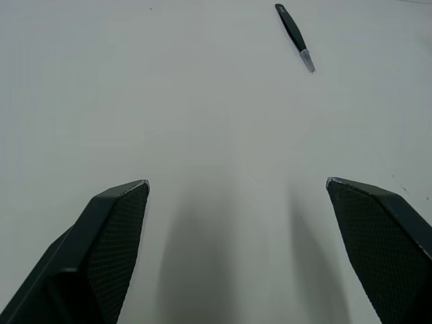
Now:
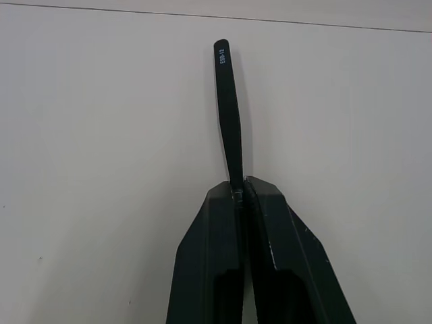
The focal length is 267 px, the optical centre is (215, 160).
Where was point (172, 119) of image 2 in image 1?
[257, 16]
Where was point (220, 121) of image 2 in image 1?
[282, 16]
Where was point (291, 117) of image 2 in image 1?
[315, 18]
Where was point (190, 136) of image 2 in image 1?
[268, 22]
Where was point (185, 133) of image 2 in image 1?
[265, 21]
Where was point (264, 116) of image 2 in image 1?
[302, 17]
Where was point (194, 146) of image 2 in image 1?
[271, 25]
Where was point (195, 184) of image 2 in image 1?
[275, 37]
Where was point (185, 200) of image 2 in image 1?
[272, 43]
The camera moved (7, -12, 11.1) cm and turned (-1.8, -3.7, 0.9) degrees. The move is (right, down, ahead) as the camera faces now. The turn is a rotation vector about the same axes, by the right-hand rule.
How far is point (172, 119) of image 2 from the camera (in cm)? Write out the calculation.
In image 1: (257, 16)
Lens distortion: small
With the camera's turn undone = (257, 16) rotated by (1.8, 3.7, -0.9) degrees = (273, 2)
Shift in y = 2 − 119 = -117 px
Pixels from centre = 2 − 160 = -158 px
Depth = (focal length × move down − pixels from centre × move ahead) ÷ shift = (267 × (-12) − (-158) × 11.1) ÷ (-117) = (-3204 − (-1753.8)) ÷ (-117) = -1450.2 ÷ (-117) = 12.4 cm
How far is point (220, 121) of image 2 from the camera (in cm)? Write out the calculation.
In image 1: (282, 16)
Lens distortion: small
With the camera's turn undone = (282, 16) rotated by (1.8, 3.7, -0.9) degrees = (300, 1)
Shift in y = 1 − 121 = -120 px
Pixels from centre = 1 − 160 = -159 px
Depth = (focal length × move down − pixels from centre × move ahead) ÷ shift = (267 × (-12) − (-159) × 11.1) ÷ (-120) = (-3204 − (-1764.9)) ÷ (-120) = -1439.1 ÷ (-120) = 12.0 cm
